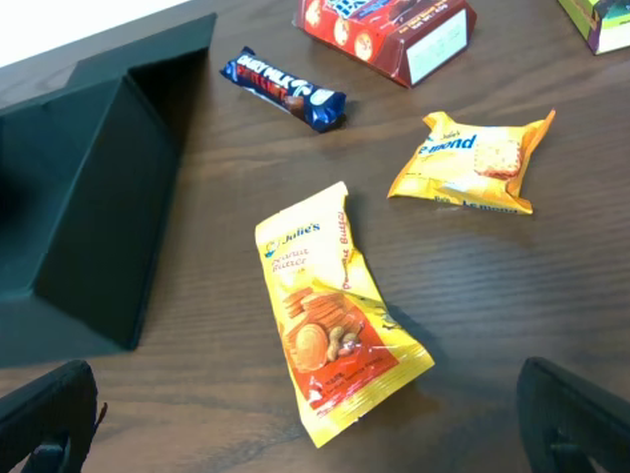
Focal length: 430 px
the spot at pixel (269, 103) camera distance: 366 millimeters
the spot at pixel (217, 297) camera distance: 262 millimeters
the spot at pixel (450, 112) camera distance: 296 millimeters
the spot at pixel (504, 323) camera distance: 205 millimeters
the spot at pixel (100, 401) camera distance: 243 millimeters
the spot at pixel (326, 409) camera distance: 195 millimeters
